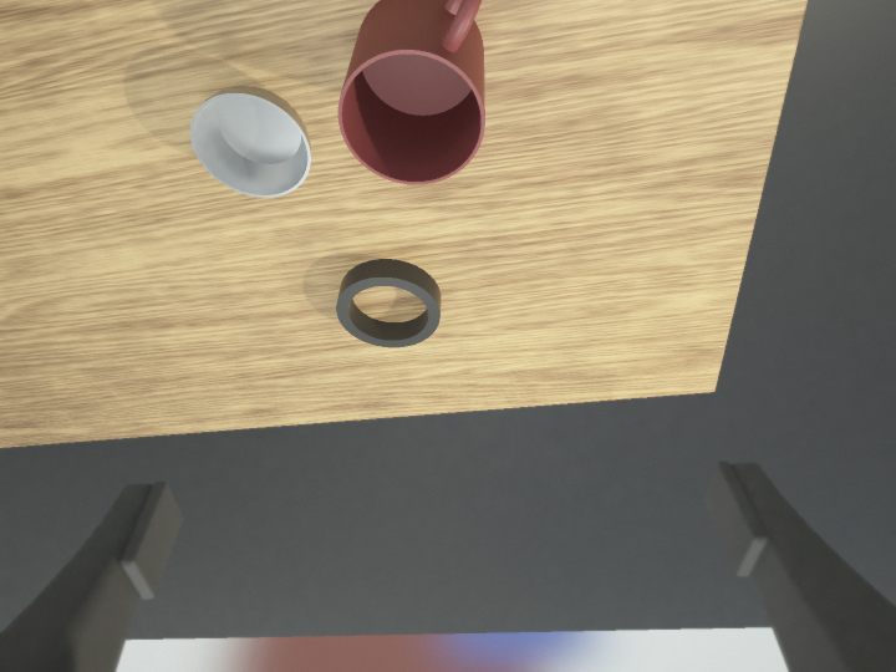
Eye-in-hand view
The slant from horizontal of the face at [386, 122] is 90 deg.
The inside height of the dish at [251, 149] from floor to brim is 1.1 inches.
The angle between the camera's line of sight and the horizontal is 41 deg.
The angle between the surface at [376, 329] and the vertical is 0 deg.
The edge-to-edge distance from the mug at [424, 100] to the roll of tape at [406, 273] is 5.7 inches.
